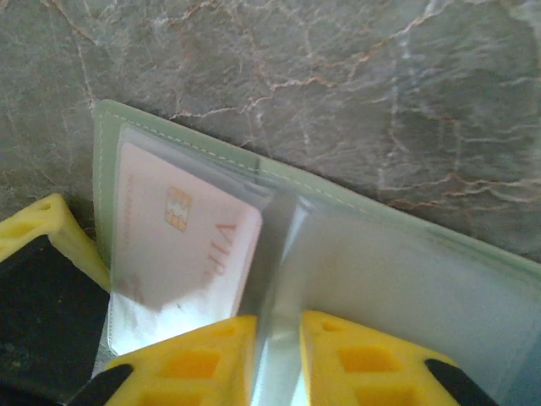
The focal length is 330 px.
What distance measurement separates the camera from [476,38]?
0.063 m

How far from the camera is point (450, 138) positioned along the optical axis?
6.9cm

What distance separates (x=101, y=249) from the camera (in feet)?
0.410

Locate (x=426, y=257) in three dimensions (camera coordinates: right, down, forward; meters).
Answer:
(0.035, 0.013, 0.077)

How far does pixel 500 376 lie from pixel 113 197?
12.5 cm

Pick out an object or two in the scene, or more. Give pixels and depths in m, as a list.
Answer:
- card holder [406, 279]: 0.080 m

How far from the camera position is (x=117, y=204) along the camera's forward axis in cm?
11.5

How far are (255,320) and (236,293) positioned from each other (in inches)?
0.41

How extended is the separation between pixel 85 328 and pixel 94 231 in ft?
0.121

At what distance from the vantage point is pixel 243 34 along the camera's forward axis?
8.2cm

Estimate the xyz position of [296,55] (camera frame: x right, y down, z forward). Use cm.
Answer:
(0.5, -3.4, 7.8)

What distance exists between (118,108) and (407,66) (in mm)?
87

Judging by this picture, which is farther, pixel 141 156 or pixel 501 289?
pixel 141 156

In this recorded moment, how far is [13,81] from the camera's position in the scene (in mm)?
127

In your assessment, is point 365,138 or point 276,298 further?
point 276,298

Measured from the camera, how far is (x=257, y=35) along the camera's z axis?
81 millimetres

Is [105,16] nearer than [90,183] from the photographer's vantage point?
Yes

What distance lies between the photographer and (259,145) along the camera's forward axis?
3.47 inches
